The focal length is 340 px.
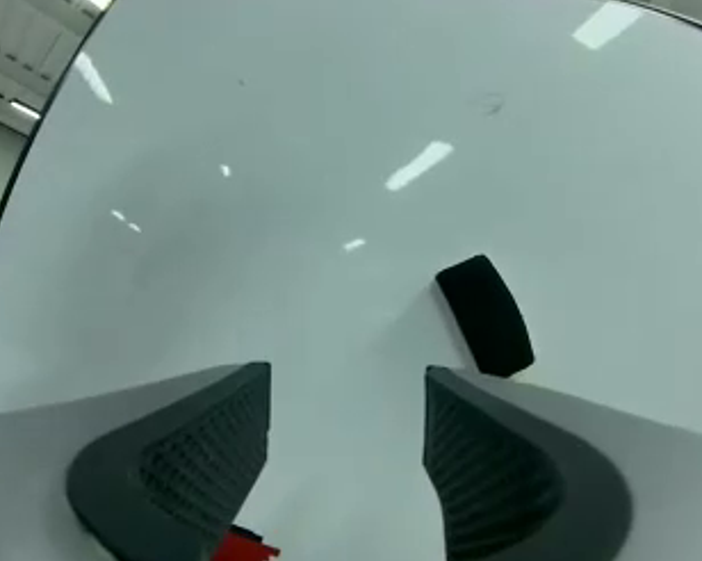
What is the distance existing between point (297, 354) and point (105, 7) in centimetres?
68.8

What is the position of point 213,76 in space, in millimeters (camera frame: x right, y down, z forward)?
(-177, -252, 367)

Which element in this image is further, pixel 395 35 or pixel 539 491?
pixel 395 35

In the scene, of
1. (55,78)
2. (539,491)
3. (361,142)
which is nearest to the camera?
(539,491)

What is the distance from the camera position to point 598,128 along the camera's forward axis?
300 millimetres

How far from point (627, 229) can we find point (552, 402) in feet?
1.078

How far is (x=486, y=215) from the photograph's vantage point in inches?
12.20

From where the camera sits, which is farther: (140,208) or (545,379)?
(140,208)

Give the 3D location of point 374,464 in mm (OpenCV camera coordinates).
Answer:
(21, 167, 303)

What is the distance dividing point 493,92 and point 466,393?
35.4cm

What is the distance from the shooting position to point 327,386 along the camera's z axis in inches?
12.41

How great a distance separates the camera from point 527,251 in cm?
30.2

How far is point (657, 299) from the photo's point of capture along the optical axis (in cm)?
27.8

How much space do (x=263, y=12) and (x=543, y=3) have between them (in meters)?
0.380

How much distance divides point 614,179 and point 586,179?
0.109 feet

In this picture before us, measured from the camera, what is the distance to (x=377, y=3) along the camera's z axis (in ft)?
1.143

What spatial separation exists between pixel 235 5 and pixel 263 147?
0.252 m

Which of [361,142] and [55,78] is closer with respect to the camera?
[361,142]

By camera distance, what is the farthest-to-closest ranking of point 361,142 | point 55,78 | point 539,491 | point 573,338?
1. point 55,78
2. point 361,142
3. point 573,338
4. point 539,491

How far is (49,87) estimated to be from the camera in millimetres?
2751

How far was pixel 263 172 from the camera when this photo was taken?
344 millimetres

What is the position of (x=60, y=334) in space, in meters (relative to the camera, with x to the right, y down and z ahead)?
(-0.357, 0.081, 0.358)

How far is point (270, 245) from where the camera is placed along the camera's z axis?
1.098 feet
